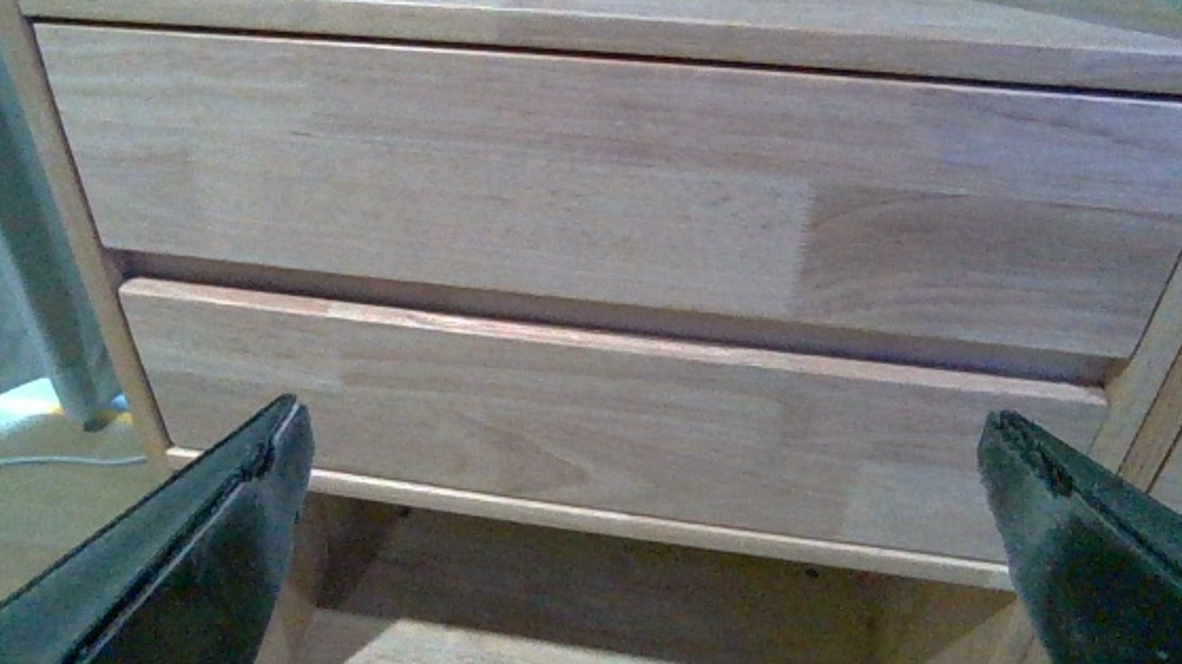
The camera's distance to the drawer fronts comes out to 39.9 centimeters.
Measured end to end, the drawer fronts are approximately 53.8 centimeters.
